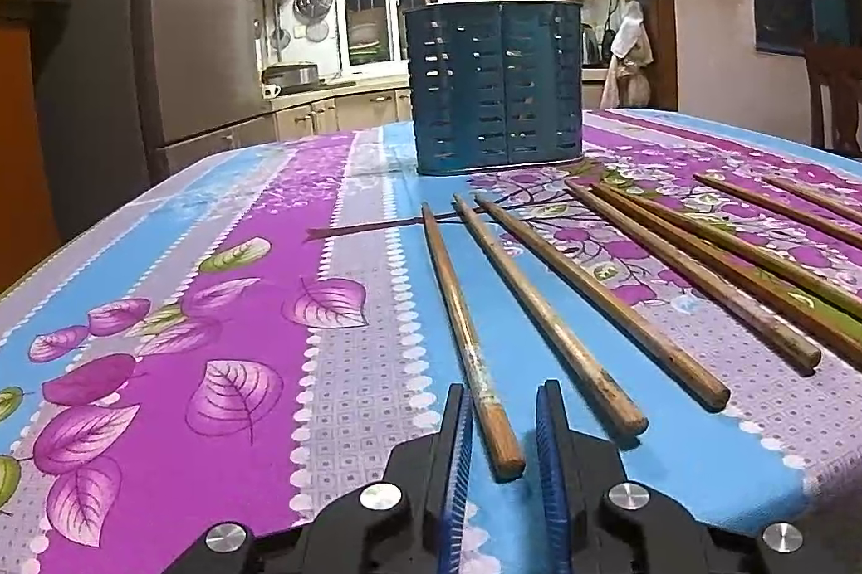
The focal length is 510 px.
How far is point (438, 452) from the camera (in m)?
0.093
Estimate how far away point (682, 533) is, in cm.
6.4
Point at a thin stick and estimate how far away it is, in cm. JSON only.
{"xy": [601, 391], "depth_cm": 13.2}
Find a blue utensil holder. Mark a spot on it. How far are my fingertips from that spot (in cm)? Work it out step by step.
Where the fingertips would meet: pixel (499, 399), depth ≈ 13.1 cm
Blue utensil holder: pixel (495, 69), depth ≈ 38.2 cm
Ahead = object depth - fingertip depth = 38.2 - 13.1 = 25.1 cm
Right of the fingertips ≈ -0.4 cm
Down from the fingertips ≈ -19.0 cm
Distance = √(ahead² + right² + down²) = √(25.1² + (-0.4)² + (-19.0)²) = 31.5 cm
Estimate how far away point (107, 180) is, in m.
0.771
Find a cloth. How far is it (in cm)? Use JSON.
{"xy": [232, 350], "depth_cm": 16.9}
